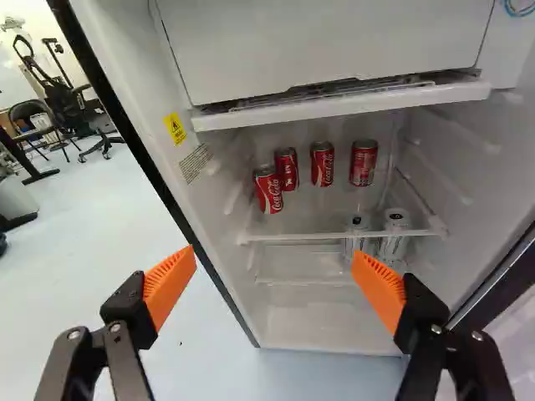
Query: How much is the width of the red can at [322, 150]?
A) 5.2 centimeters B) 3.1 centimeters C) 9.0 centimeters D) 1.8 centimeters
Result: A) 5.2 centimeters
